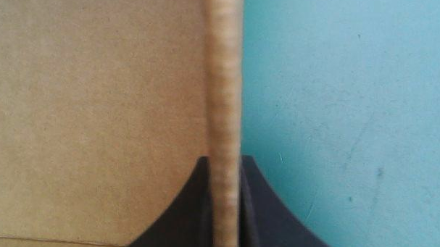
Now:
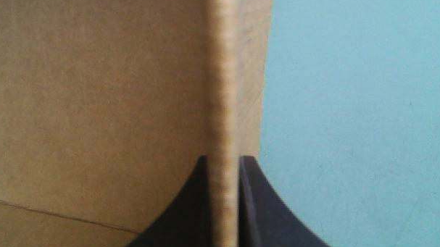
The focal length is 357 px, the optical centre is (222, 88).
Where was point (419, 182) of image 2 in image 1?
[368, 105]
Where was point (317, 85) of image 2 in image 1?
[270, 36]
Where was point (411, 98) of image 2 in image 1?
[359, 31]
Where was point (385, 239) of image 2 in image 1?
[337, 160]
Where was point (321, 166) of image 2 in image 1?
[277, 106]
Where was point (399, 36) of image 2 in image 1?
out of view
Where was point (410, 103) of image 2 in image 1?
[358, 35]
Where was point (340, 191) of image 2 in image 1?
[294, 125]
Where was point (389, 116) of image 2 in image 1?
[338, 51]
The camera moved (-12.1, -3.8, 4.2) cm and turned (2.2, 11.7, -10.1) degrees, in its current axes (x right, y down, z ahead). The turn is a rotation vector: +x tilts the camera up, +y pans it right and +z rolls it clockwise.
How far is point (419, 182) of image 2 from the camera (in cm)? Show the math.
Same point in image 1: (368, 105)
Lens distortion: small
With the camera's turn undone = (368, 105) rotated by (-2.2, -11.7, 10.1) degrees = (283, 135)
Parallax in x = 283 - 419 = -136 px
Pixels from centre = 283 - 222 = 61 px
Depth = (focal length * move right - pixels from centre * move ahead) / parallax = (357 * (-12.1) - 61 * 4.2) / (-136) = (-4319.7 - 256.2) / (-136) = -4575.9 / (-136) = 33.6 cm
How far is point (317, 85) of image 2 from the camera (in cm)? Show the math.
Same point in image 1: (270, 36)
Lens distortion: small
With the camera's turn undone = (270, 36) rotated by (-2.2, -11.7, 10.1) degrees = (204, 53)
Parallax in x = 204 - 317 = -113 px
Pixels from centre = 204 - 222 = -18 px
Depth = (focal length * move right - pixels from centre * move ahead) / parallax = (357 * (-12.1) - (-18) * 4.2) / (-113) = (-4319.7 - (-75.6)) / (-113) = -4244.1 / (-113) = 37.6 cm
